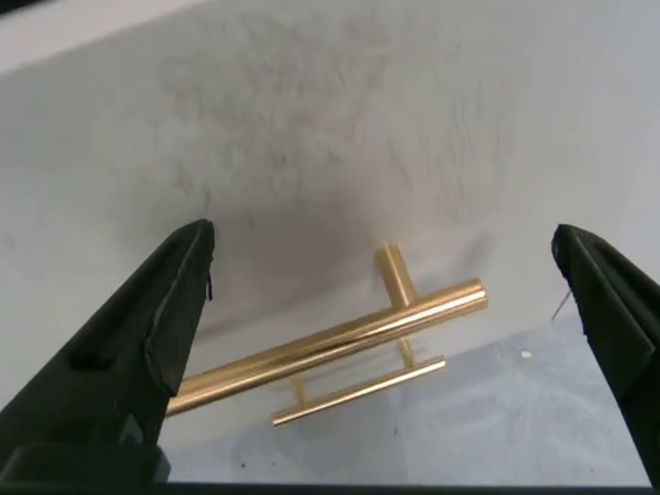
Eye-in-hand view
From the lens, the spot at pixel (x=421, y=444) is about 51.5 cm away.
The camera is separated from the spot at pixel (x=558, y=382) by 50.6 cm.
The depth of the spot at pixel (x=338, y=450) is 53.3 cm.
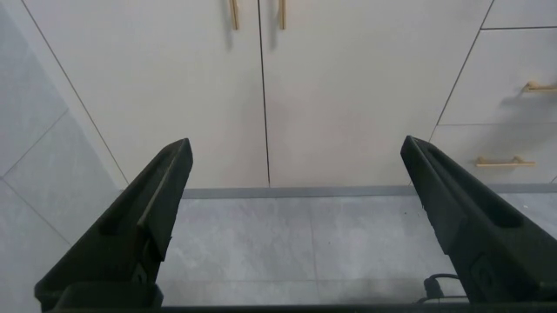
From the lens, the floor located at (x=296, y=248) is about 78.2 cm away.
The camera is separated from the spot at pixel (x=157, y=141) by 67.2 cm.
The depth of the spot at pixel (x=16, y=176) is 46.2 cm.
